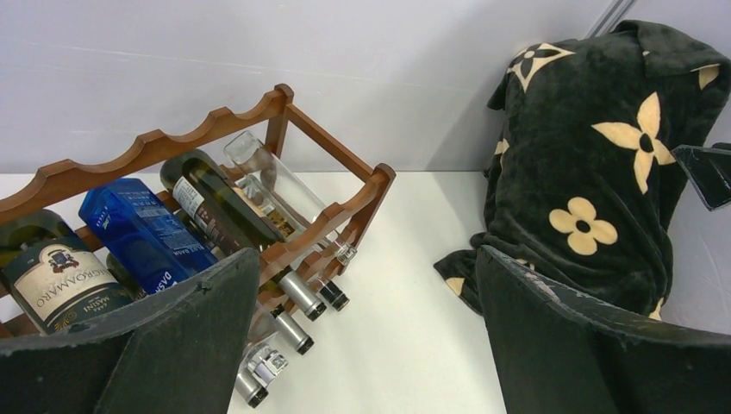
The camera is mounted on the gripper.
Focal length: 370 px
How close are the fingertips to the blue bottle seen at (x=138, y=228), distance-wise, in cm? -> 36.1
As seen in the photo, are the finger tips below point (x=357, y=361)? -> no
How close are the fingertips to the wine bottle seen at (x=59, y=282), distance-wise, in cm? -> 35.6
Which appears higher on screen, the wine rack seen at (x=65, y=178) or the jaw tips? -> the wine rack seen at (x=65, y=178)
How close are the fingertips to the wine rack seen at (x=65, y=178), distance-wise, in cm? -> 35.7
